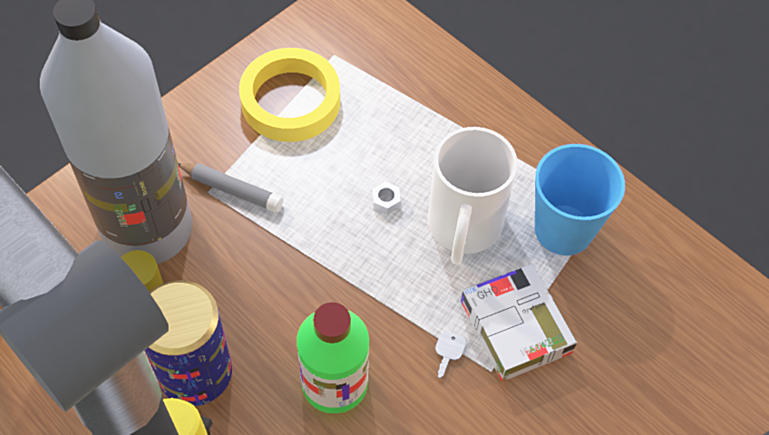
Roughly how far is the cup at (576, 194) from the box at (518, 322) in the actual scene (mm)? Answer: 152 millimeters.
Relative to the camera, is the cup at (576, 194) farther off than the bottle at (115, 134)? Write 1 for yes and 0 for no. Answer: 1
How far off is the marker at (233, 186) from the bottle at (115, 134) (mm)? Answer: 221 millimeters.
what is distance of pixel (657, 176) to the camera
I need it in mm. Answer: 1969 millimeters.
